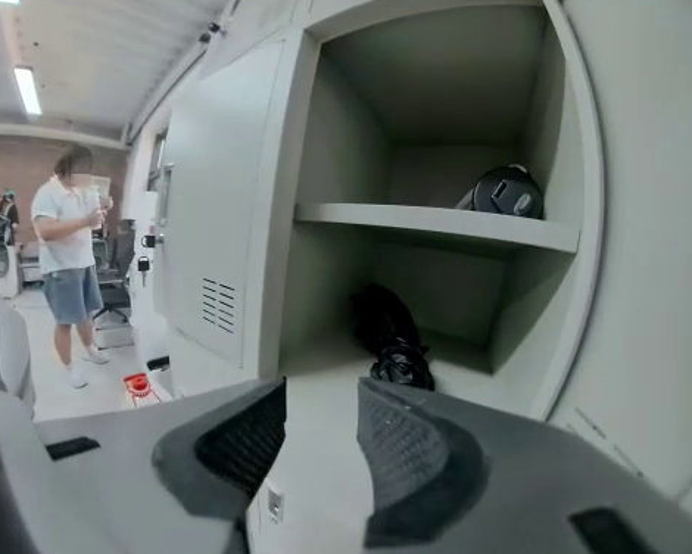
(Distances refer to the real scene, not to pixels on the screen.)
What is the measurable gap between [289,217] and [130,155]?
14.597ft

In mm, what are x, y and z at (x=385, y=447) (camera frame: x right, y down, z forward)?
(18, 75, 85)

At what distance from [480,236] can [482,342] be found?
388 millimetres

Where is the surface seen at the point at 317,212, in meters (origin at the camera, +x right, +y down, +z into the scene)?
(-0.031, -0.071, 0.236)

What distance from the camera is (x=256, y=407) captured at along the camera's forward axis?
7.6cm

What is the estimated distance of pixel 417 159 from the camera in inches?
18.86

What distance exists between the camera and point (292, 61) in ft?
0.58

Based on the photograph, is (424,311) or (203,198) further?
(424,311)

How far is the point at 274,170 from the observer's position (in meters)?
0.20

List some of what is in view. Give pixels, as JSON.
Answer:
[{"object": "person", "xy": [72, 263]}]

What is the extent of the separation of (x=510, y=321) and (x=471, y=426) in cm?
32.9

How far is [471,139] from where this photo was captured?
39.8 centimetres

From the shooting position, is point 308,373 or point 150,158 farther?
point 150,158

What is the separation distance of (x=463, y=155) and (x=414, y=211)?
0.38 metres

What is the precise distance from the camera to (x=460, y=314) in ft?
1.56

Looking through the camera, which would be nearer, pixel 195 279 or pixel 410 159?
pixel 195 279

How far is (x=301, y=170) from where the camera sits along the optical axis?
0.24 metres

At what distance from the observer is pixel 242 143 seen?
214 millimetres
